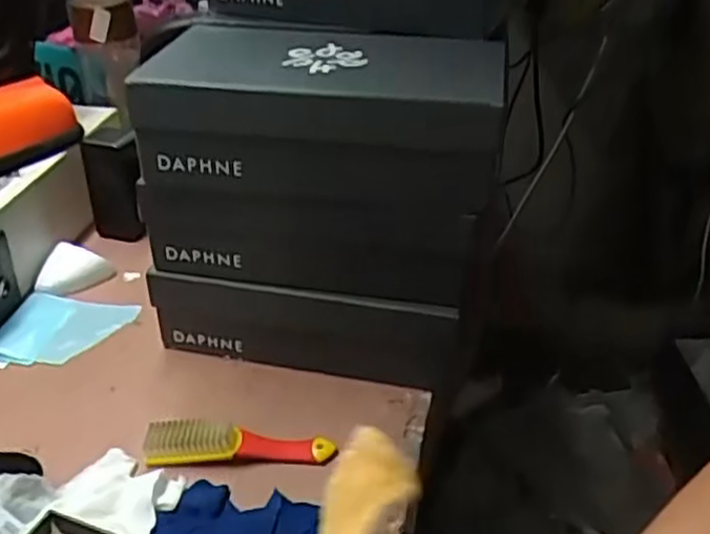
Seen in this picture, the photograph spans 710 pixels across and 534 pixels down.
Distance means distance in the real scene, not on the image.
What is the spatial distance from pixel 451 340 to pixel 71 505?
0.343 meters

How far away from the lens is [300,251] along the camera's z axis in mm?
648

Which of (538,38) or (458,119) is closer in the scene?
(458,119)

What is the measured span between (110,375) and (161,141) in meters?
0.245

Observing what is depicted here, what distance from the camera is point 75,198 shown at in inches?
34.74

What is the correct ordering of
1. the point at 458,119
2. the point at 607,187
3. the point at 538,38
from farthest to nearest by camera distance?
the point at 607,187, the point at 538,38, the point at 458,119

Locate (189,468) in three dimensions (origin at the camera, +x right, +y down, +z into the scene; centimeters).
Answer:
(-13.6, 16.6, 62.0)

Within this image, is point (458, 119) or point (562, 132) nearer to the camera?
point (458, 119)

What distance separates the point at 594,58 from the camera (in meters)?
0.913

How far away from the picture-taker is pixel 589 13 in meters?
0.918

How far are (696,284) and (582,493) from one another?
1.066 feet

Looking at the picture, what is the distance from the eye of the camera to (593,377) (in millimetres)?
1212

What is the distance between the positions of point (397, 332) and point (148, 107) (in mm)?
284

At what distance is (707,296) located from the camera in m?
1.041

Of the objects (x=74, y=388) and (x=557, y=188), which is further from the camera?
(x=557, y=188)

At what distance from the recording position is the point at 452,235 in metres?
0.616

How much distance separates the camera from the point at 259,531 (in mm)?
551

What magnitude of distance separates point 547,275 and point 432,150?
52.4cm

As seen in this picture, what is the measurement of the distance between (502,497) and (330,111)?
58.3 centimetres

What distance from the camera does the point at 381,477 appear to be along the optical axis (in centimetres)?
24.6

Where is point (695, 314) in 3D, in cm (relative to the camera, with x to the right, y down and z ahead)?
(48.1, 6.7, 106.1)

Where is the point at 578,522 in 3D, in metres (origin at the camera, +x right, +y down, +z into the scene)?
(0.291, 0.333, 0.980)

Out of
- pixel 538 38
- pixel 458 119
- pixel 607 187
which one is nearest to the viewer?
pixel 458 119
